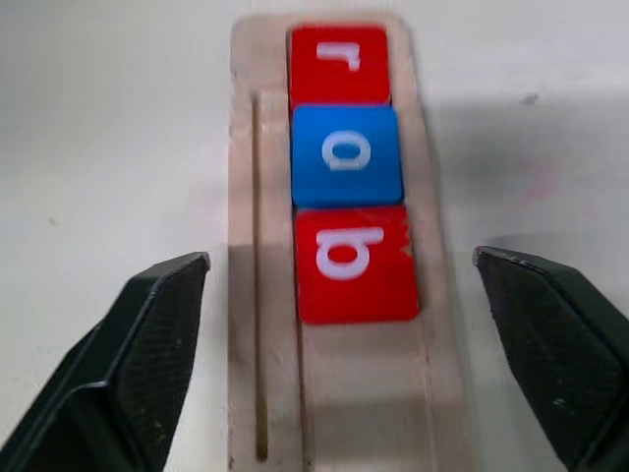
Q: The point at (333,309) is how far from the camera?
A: I'd say 101 mm.
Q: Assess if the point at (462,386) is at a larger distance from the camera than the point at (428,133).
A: no
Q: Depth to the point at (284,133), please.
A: About 122 mm from the camera.
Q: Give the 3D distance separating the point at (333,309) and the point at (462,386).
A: Straight line: 39 mm.
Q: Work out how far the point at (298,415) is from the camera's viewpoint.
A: The camera is 99 mm from the point at (298,415).
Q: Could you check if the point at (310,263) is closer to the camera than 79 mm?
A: no
